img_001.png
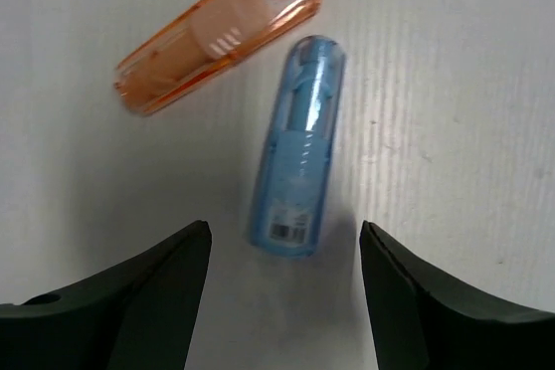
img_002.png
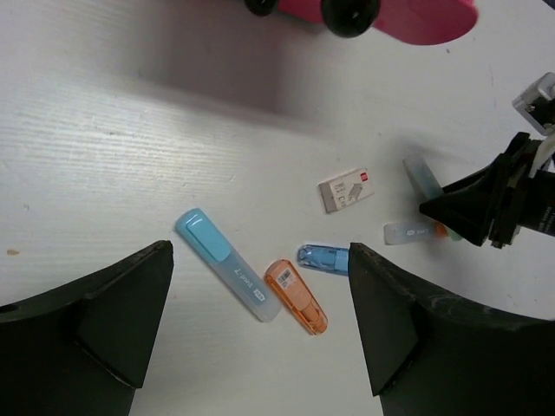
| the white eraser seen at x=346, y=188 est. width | 0.031 metres. |
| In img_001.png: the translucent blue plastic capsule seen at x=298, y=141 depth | 0.147 metres. |
